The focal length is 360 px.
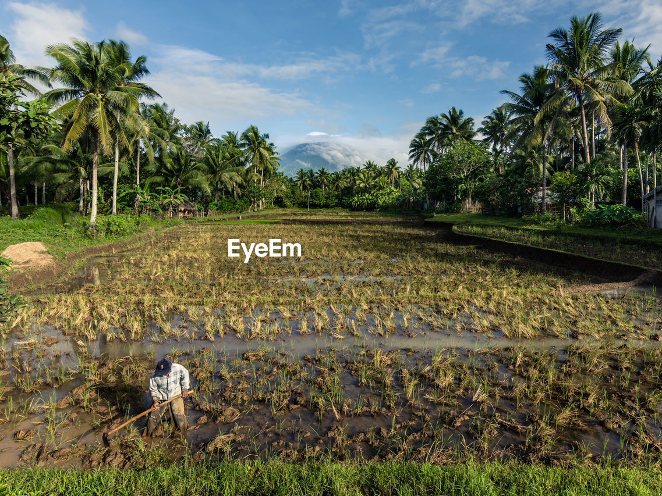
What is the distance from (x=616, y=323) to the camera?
7.29 meters

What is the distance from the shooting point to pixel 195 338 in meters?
6.70

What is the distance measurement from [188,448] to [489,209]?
121ft

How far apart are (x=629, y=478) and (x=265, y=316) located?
6.09 m

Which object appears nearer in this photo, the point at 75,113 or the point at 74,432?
the point at 74,432

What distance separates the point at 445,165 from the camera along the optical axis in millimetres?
38126

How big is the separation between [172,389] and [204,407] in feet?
1.90

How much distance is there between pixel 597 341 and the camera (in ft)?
21.2

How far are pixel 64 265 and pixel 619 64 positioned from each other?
3170cm

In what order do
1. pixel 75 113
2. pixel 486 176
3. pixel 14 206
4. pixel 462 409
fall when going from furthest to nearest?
pixel 486 176
pixel 14 206
pixel 75 113
pixel 462 409

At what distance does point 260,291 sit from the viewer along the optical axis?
32.3 ft

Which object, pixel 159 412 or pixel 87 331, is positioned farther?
pixel 87 331

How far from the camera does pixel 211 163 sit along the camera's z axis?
4232 cm

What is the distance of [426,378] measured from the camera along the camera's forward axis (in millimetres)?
5290

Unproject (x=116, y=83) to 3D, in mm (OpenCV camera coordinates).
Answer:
(-11540, -8868, 19340)

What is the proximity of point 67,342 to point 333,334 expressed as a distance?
4.79 m

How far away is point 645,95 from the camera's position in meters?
17.8

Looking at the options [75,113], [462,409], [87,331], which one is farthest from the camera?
[75,113]

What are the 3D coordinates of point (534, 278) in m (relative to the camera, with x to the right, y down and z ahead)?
(6.02, 0.92, 10.97)

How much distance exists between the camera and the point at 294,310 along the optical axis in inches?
327

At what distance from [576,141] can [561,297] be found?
3782 centimetres

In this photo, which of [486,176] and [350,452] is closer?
[350,452]

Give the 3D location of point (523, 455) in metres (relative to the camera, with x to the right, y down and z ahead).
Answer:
(1.93, 2.09, 3.71)
